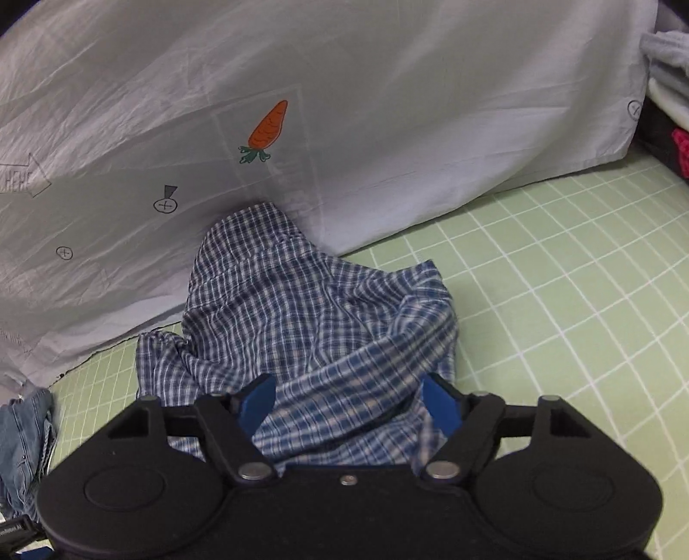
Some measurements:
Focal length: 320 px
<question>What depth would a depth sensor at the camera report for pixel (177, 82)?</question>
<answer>19.2 cm</answer>
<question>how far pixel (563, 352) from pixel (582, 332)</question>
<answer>2.5 cm</answer>
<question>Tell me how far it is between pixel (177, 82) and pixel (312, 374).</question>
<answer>25.5 cm</answer>
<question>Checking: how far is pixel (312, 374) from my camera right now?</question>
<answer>18.2 cm</answer>
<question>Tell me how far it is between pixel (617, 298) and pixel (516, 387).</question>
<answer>12.4 cm</answer>
